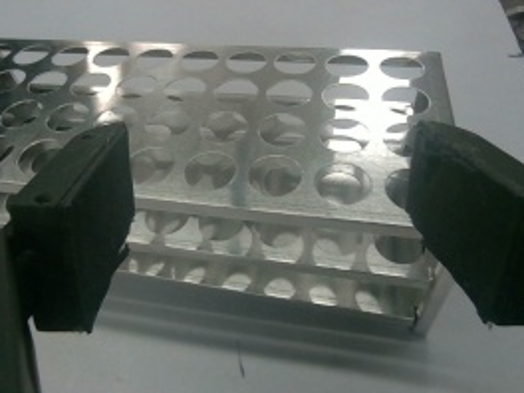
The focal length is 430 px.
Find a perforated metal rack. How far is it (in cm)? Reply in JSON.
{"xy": [266, 126], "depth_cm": 17.1}
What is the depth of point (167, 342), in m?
0.187
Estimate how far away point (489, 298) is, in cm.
7.4
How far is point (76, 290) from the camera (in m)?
0.071
